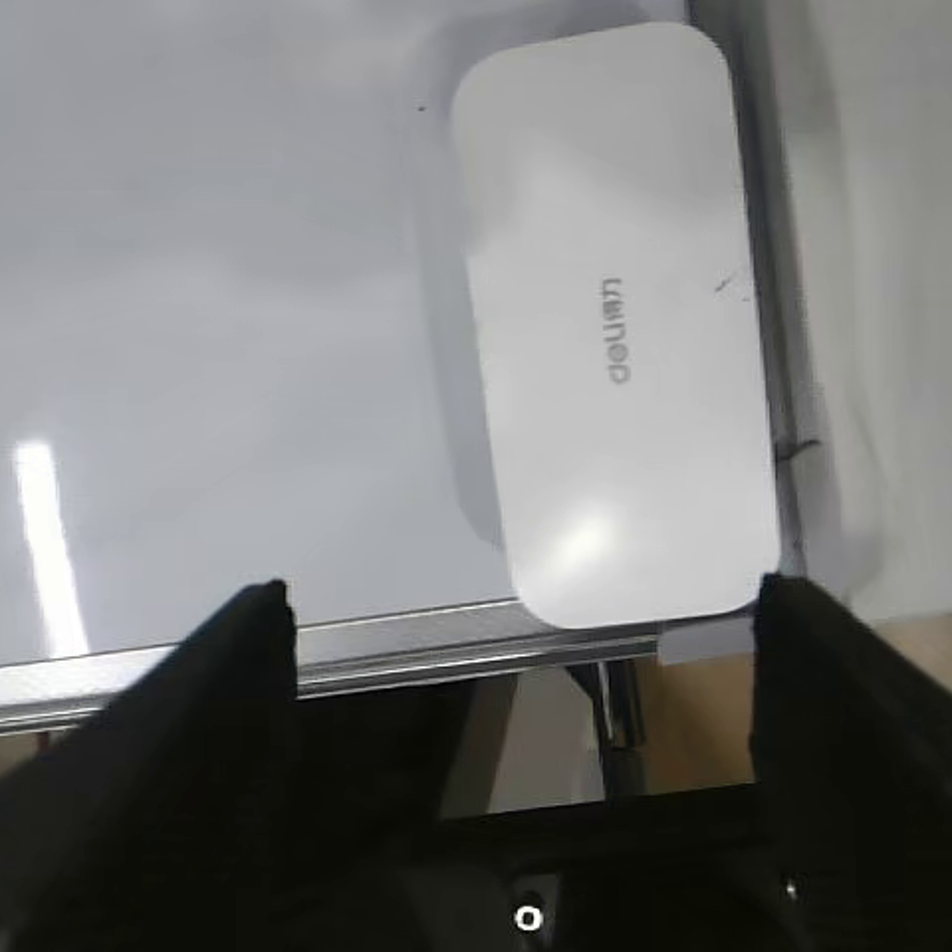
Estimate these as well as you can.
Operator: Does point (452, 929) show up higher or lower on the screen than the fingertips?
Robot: Point (452, 929) is lower in the shot.
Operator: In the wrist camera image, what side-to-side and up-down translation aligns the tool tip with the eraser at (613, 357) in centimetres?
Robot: About 2.2 cm right and 0.3 cm up.
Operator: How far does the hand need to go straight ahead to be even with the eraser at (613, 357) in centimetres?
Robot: The eraser at (613, 357) is 9.6 cm ahead.
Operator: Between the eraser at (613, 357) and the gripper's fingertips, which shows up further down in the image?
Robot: In the image, the gripper's fingertips appear further down.
